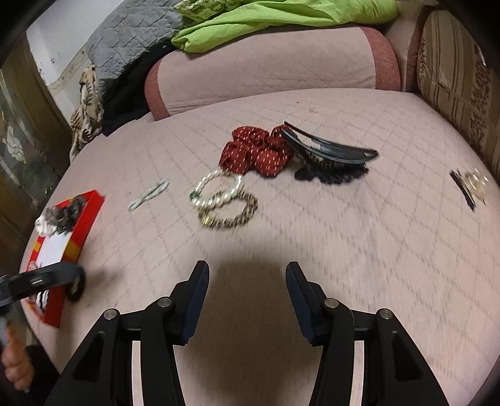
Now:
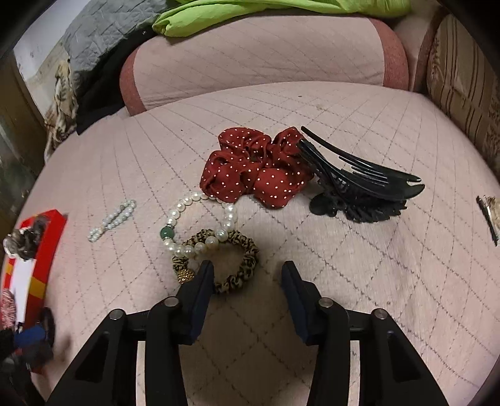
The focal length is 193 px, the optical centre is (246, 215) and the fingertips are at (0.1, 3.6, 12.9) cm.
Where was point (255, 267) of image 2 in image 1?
[254, 210]
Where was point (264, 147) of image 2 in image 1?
[263, 138]
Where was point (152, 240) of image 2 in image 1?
[182, 202]
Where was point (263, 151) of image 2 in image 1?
[262, 141]
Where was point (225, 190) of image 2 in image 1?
[236, 165]
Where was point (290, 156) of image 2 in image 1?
[279, 143]
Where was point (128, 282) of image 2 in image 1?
[162, 232]
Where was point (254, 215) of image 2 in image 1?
[256, 182]
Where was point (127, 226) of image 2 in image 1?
[162, 196]
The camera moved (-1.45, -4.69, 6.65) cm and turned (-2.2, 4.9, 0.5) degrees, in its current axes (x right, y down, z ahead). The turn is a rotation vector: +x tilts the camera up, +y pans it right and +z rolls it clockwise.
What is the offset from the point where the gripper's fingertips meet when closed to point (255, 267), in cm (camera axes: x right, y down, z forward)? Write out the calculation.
In image 1: (254, 210)
Lens distortion: small
With the camera's turn undone = (254, 210) rotated by (2.2, -4.9, -0.5) degrees = (237, 203)
Shift in y = 203 − 267 = -64 px
Pixels from centre = 203 − 215 = -12 px
Depth = (focal length × move down − pixels from centre × move ahead) ÷ shift = (193 × (-4.69) − (-12) × 6.65) ÷ (-64) = (-905.17 − (-79.8)) ÷ (-64) = -825.37 ÷ (-64) = 12.9 cm
Right of the camera = (x − centre x) × depth ÷ focal length = (255 − 246) × 12.9 ÷ 193 = 0.6 cm
Down from the camera = (y − centre y) × depth ÷ focal length = (267 − 215) × 12.9 ÷ 193 = 3.5 cm
From the fingertips = (right, down, depth) − fingertips = (0.6, 3.5, 12.9) − (0.1, 3.6, 12.9) = (0.5, -0.1, 0.0) cm
Is that point where the fingertips would close? yes
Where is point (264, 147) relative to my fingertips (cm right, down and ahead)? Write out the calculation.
In image 1: (263, 138)
Lens distortion: small
With the camera's turn undone = (263, 138) rotated by (2.2, -4.9, -0.5) degrees = (246, 130)
Shift in x = 246 − 264 = -18 px
Pixels from centre = 246 − 246 = 0 px
Depth = (focal length × move right − pixels from centre × move ahead) ÷ shift = (193 × (-1.45) − 0 × 6.65) ÷ (-18) = (-279.85 − 0) ÷ (-18) = -279.85 ÷ (-18) = 15.5 cm
Right of the camera ≈ 1.5 cm
Down from the camera ≈ -5.7 cm
From the fingertips = (right, down, depth) − fingertips = (1.5, -5.7, 15.5) − (0.1, 3.6, 12.9) = (1.4, -9.3, 2.6) cm
Is that point where the fingertips would close? no
